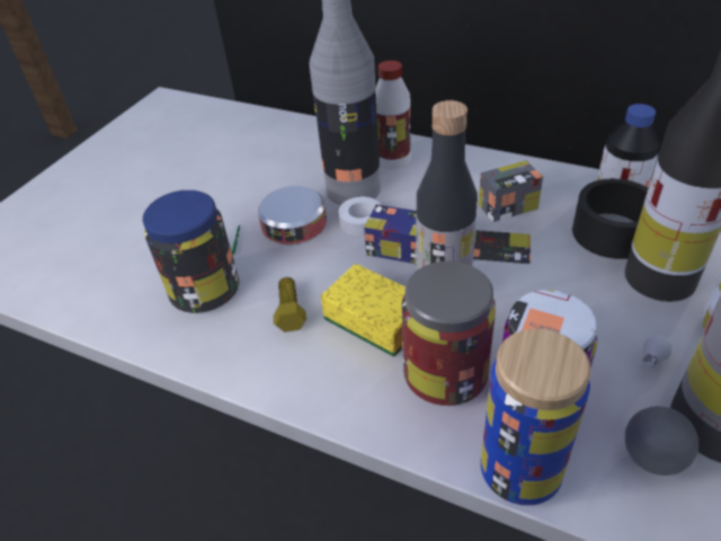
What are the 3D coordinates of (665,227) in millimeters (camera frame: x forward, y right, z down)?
(631, 302, -43)

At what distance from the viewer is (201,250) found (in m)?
0.66

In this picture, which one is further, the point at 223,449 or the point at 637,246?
the point at 223,449

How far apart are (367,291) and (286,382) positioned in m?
0.13

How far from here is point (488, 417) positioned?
19.47 inches

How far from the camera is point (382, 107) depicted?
0.84 metres

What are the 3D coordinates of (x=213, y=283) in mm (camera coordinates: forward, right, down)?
(693, -160, 14)

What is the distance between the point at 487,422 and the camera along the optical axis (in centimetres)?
50.1

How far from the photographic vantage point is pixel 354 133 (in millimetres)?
772

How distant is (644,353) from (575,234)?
0.629 feet

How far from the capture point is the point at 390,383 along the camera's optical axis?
633mm

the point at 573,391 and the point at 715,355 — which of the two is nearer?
the point at 573,391

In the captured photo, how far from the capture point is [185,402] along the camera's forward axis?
1.75m

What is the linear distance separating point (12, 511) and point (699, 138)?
166.8 centimetres

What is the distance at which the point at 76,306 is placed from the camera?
0.74 m

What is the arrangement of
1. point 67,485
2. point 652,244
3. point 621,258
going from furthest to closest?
point 67,485 → point 621,258 → point 652,244

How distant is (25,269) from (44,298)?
68 millimetres
